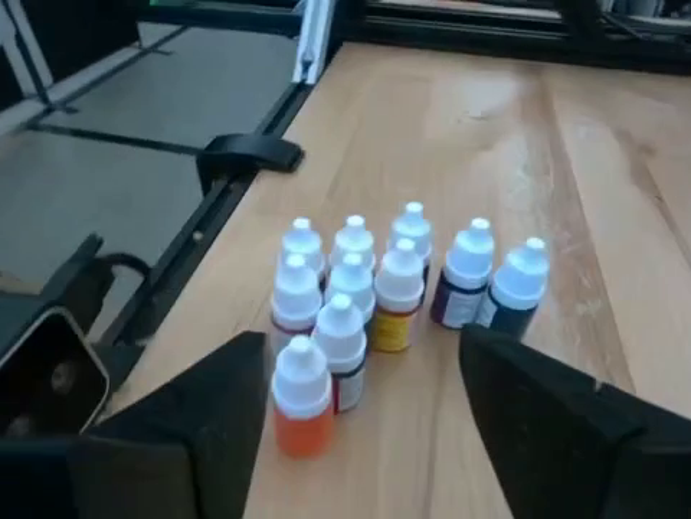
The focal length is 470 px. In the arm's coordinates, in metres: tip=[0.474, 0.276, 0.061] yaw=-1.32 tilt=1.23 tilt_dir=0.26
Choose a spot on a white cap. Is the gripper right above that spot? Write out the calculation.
White cap: pixel (301, 381)
Spot straight below the gripper: (359, 469)
Error right in the picture ~ -0.016 m
Error up in the picture ~ 0.005 m
Picture right, in the arm's axes = (cos(yaw), sin(yaw)) = (cos(-1.32), sin(-1.32)) = (0.248, -0.969)
Picture up, in the arm's axes = (-sin(yaw), cos(yaw)) = (0.969, 0.248)
Move = error right * picture right + error up * picture up = -0.016 * (0.248, -0.969) + 0.005 * (0.969, 0.248) = (0.001, 0.017) m
Goal = tip + move = (0.474, 0.276) + (0.001, 0.017) = (0.475, 0.293) m
Length of the move = sqrt(0.001**2 + 0.017**2) = 0.017 m
Lined up (within 0.02 m)? 0.017 < 0.02, so yes
